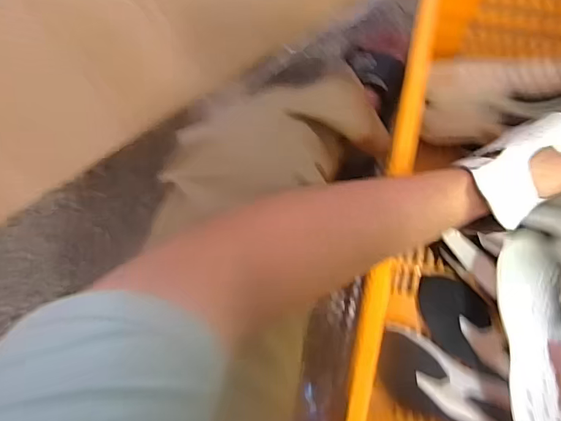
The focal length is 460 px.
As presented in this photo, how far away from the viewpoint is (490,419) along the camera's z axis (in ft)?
2.203

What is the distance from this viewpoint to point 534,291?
1.881ft

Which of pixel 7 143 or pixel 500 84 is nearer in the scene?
pixel 7 143

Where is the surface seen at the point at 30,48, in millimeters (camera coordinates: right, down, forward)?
(-224, -150, 452)

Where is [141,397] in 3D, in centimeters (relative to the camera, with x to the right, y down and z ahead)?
(-5.8, 8.0, 21.2)

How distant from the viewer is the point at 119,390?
20.9cm

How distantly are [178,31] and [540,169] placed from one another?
0.371 m

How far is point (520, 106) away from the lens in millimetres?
667

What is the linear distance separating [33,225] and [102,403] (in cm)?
77.8

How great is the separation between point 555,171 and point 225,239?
280mm

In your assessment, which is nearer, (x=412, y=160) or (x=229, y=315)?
(x=229, y=315)

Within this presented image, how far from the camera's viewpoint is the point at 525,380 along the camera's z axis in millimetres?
563

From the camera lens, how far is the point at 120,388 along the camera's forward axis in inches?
8.24

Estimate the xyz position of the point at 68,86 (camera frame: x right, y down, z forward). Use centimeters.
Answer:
(-19.7, -12.0, 46.7)

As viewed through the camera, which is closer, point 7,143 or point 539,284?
point 7,143

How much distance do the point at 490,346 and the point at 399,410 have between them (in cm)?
20.1

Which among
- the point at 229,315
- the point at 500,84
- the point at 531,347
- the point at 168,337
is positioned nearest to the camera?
the point at 168,337

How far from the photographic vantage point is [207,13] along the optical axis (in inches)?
18.65

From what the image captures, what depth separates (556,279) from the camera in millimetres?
558

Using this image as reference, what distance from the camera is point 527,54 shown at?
674mm

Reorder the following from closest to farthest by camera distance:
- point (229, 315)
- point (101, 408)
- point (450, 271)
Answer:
point (101, 408)
point (229, 315)
point (450, 271)

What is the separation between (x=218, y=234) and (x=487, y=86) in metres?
0.574

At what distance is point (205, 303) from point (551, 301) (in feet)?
1.596
